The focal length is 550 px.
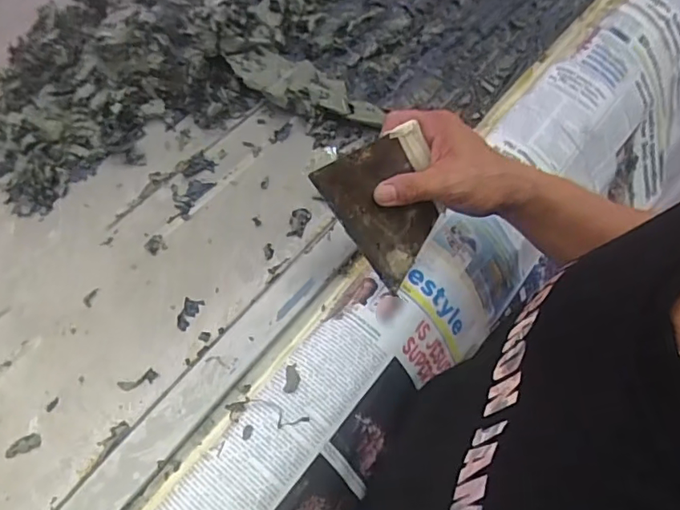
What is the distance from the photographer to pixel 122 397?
447mm

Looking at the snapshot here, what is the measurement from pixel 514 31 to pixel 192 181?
470 mm

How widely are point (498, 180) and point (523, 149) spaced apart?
193mm

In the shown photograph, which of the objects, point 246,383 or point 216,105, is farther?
point 216,105

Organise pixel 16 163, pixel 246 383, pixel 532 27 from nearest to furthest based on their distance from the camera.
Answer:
pixel 246 383 → pixel 16 163 → pixel 532 27

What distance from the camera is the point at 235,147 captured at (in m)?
0.574

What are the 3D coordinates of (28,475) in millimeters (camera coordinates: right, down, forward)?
(-240, 169, 415)

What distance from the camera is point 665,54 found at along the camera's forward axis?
2.562ft

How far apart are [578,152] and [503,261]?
6.76 inches

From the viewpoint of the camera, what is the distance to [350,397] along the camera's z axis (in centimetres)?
46.3

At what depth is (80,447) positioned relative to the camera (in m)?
0.426

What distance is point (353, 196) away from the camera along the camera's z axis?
1.418 ft

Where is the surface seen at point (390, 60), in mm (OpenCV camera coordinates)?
(62, -237, 667)

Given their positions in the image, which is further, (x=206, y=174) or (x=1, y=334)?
(x=206, y=174)

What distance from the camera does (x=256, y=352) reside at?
47.6 cm

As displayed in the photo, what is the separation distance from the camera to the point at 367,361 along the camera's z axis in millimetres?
477

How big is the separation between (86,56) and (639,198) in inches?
29.49

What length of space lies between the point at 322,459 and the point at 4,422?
257mm

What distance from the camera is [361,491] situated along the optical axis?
0.483 meters

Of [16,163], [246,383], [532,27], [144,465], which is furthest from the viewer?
[532,27]

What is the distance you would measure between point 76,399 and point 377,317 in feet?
0.861

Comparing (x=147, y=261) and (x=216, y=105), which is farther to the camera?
(x=216, y=105)

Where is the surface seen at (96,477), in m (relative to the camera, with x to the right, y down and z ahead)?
(-0.186, 0.170, 0.414)
